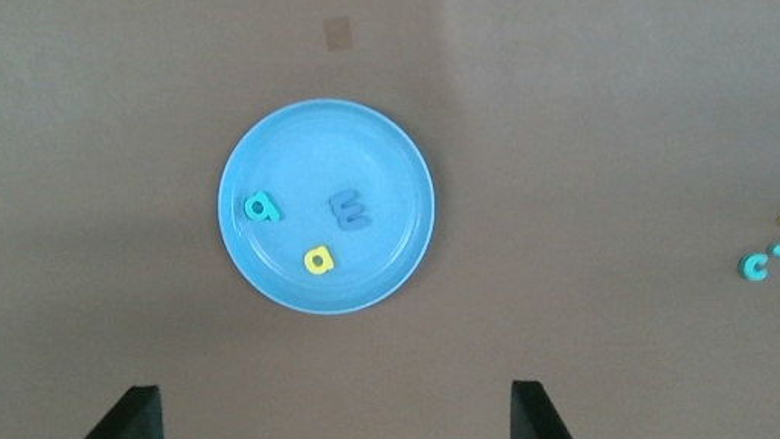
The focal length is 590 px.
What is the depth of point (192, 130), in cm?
55.6
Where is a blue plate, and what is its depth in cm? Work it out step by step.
Location: (326, 188)
Opposite edges: (218, 206), (434, 206)
Size in the image = 434 − 218 = 216 px
Real size ≈ 19.8 cm
Depth = focal length × real size ÷ size in the image = 590 × 19.8 ÷ 216 = 54.1 cm
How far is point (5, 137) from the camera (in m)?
0.557
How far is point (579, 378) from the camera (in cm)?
57.9
